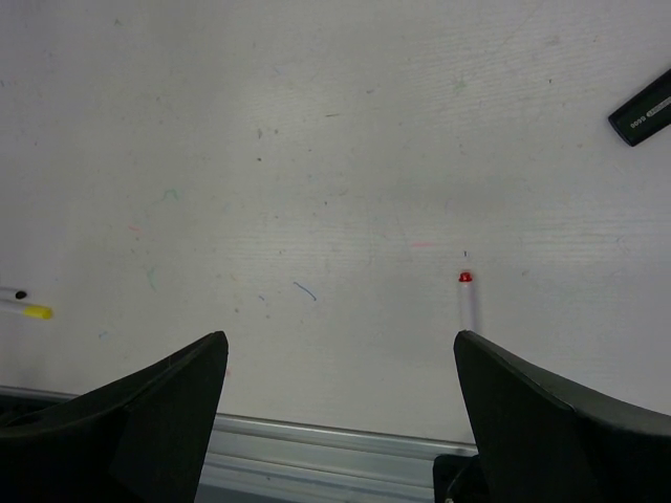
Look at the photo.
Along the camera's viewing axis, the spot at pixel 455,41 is 267 mm out.
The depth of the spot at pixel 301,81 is 306 mm.
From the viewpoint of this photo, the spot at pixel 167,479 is 97 mm away.
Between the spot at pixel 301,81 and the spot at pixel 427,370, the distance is 247 mm.
